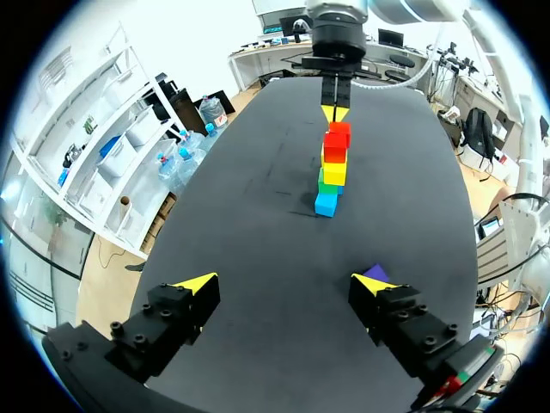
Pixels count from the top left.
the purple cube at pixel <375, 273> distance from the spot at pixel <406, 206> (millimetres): 150
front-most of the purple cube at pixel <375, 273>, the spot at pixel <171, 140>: purple cube at pixel <375, 273>
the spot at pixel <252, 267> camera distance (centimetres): 28.0
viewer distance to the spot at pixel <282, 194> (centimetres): 33.9
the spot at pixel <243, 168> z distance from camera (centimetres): 39.9
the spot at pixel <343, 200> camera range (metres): 0.307
